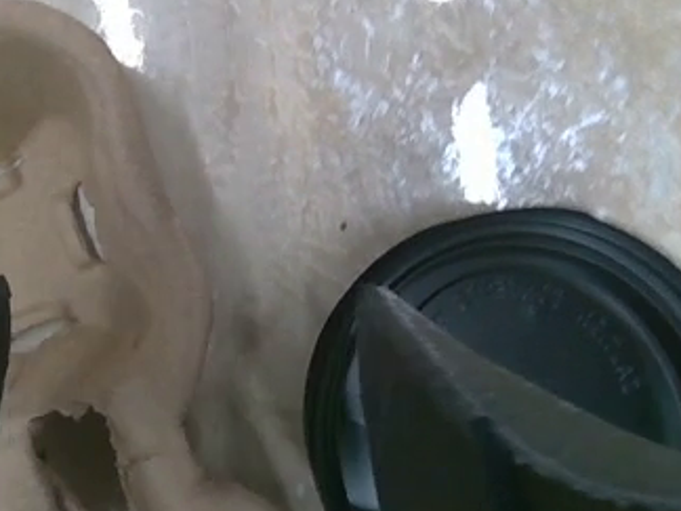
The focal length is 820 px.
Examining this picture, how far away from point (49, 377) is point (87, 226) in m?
0.044

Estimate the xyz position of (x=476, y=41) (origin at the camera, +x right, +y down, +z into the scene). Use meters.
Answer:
(0.035, -0.055, 0.213)

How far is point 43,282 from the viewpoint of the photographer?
209mm

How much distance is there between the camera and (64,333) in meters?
0.209

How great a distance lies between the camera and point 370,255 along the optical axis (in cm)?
21.5

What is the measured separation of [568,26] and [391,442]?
0.430 ft

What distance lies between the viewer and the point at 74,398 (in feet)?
0.577

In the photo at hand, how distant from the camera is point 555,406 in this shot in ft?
0.324

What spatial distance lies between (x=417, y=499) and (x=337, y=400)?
0.197 feet

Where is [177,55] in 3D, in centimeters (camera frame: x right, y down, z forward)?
(-4.2, -5.2, 20.7)

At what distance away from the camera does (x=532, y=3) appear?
0.700 ft

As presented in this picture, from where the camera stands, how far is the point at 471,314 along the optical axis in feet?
0.608

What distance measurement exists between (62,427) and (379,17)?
12.6 cm

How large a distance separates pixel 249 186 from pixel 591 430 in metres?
0.134

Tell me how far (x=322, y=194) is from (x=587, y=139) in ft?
0.226

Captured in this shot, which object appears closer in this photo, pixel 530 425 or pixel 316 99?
pixel 530 425

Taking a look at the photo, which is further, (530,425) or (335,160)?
(335,160)

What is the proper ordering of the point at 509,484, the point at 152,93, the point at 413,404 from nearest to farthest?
1. the point at 509,484
2. the point at 413,404
3. the point at 152,93

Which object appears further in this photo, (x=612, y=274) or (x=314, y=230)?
(x=314, y=230)

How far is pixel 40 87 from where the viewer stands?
0.183 m

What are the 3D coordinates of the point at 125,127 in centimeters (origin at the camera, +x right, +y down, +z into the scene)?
(-4.6, -2.7, 17.0)

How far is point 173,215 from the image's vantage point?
0.562 ft

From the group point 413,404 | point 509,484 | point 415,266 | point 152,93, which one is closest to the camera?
point 509,484
